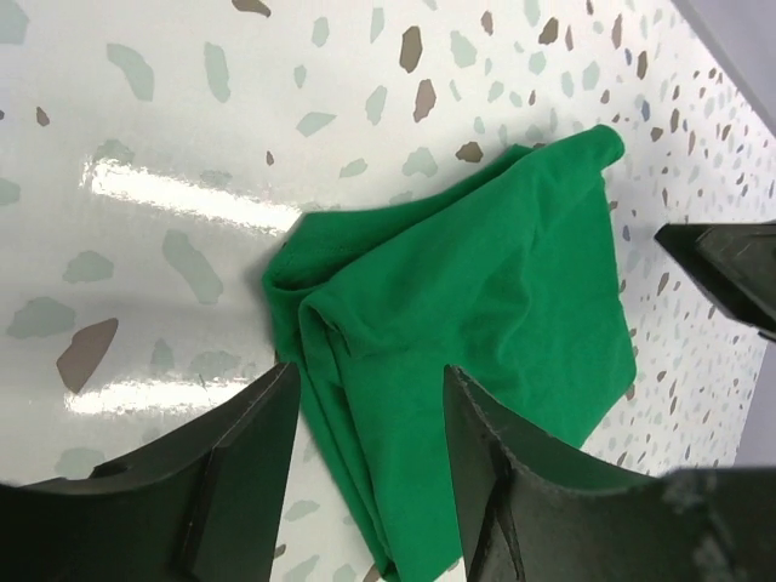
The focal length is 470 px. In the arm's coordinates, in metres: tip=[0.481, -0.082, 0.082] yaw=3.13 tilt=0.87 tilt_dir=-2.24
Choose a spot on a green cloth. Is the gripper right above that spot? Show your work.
Green cloth: pixel (486, 278)
Spot straight below the gripper: (299, 336)
Error right in the image ≈ 0.081 m
Error up in the image ≈ 0.020 m
Image right, in the arm's axes = (cos(yaw), sin(yaw)) = (cos(3.13), sin(3.13)) = (-1.000, 0.012)
Image up, in the arm's axes = (-sin(yaw), cos(yaw)) = (-0.012, -1.000)
Move = error right × image right + error up × image up = 0.081 × (-1.000, 0.012) + 0.020 × (-0.012, -1.000) = (-0.081, -0.019) m
Goal = tip + move = (0.481, -0.082) + (-0.081, -0.019) = (0.400, -0.101) m
Distance to move = √((-0.081)² + (-0.019)²) = 0.083 m
Lined up (within 0.02 m)? 0.083 ≥ 0.02, so no
